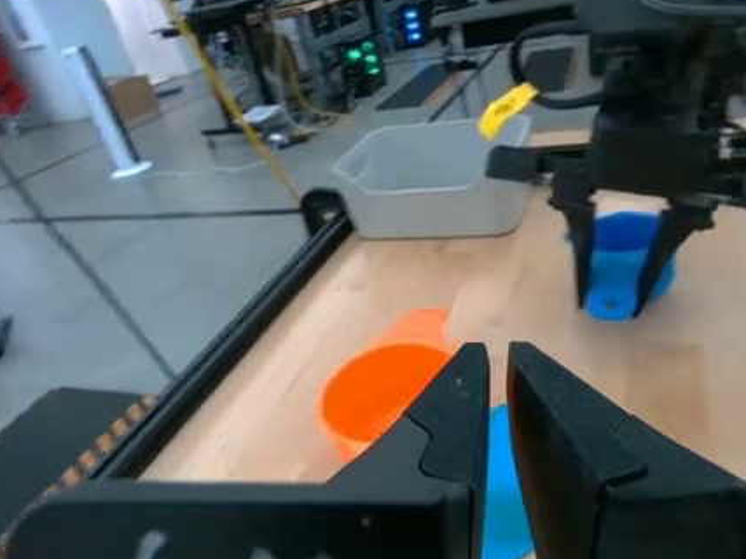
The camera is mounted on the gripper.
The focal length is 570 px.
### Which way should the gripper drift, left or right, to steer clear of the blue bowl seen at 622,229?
left

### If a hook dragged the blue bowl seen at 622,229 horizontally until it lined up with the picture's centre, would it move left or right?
left

